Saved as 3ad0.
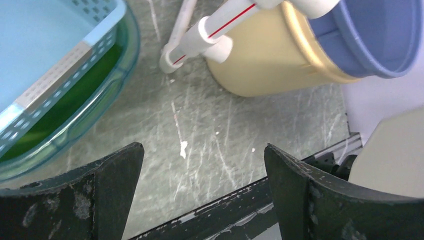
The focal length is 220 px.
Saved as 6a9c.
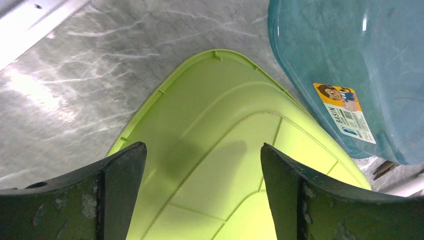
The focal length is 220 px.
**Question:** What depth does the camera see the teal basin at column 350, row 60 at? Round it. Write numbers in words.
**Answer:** twenty-nine centimetres

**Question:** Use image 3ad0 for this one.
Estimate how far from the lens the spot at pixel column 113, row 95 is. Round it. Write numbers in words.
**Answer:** twenty-four centimetres

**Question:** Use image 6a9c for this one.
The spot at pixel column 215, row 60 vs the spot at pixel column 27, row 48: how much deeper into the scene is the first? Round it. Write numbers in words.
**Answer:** five centimetres

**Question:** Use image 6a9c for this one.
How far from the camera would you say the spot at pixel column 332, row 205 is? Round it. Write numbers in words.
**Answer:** six centimetres

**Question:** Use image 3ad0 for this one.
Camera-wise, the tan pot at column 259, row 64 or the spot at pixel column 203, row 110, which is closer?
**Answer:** the tan pot at column 259, row 64

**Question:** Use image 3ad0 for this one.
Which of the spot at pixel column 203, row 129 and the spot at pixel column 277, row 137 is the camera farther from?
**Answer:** the spot at pixel column 277, row 137

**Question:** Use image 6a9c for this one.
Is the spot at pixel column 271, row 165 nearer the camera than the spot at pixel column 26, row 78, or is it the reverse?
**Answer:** the spot at pixel column 271, row 165

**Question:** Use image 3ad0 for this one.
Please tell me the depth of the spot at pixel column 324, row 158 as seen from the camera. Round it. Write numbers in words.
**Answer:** sixty-four centimetres

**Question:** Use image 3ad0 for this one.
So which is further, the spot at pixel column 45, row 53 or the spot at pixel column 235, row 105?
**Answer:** the spot at pixel column 235, row 105

